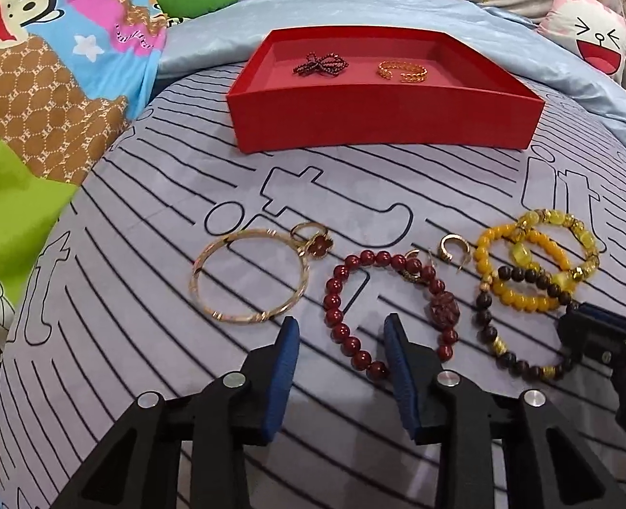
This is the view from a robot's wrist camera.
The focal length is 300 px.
Which is at less depth: the blue sheet at (556, 59) or the dark beaded bow at (321, 65)? The dark beaded bow.
camera to point (284, 30) distance pls 11.9 inches.
What depth would a depth sensor at the camera report for the red tray at (387, 122)? 7.2 inches.
Guess how far the gold cuff at (402, 70) is from the lens. 11.8 inches.
Estimate the camera's range to point (137, 268). 6.0 inches.
So how far away from us is point (258, 422) in this picture? 2.6 inches.
Between point (185, 19) and point (472, 140), which is further from where the shot was taken? Point (185, 19).
